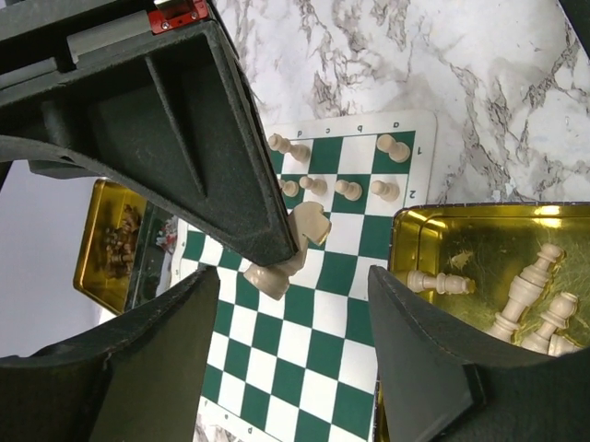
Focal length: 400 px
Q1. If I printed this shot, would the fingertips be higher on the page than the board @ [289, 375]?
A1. yes

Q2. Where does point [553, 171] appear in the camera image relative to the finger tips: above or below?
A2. above

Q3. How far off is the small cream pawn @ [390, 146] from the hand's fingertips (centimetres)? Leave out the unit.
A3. 19.9

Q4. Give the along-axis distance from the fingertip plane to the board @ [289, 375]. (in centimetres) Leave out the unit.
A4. 5.4

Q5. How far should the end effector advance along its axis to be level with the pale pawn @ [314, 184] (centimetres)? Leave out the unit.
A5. 19.2

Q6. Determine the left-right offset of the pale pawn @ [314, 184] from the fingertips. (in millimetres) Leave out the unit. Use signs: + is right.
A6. +12

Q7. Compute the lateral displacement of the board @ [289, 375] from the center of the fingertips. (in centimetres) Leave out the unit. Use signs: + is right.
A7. -1.3

